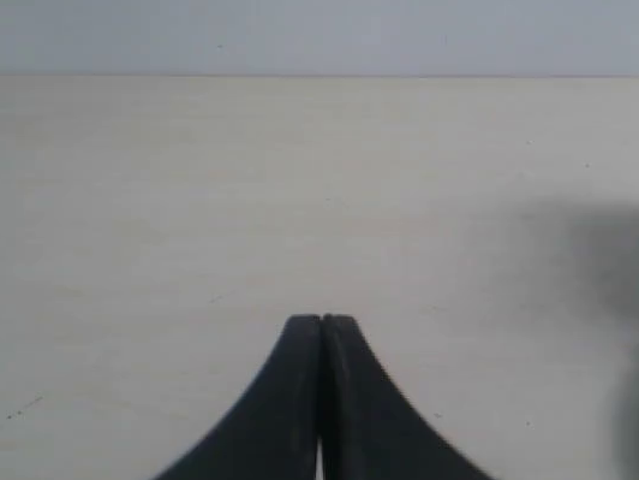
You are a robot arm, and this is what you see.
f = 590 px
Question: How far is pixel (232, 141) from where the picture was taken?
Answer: 52.8 centimeters

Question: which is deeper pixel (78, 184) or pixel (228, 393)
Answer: Pixel (78, 184)

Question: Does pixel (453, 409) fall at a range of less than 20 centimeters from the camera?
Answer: No

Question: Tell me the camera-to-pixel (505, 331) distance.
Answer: 36.6 centimeters

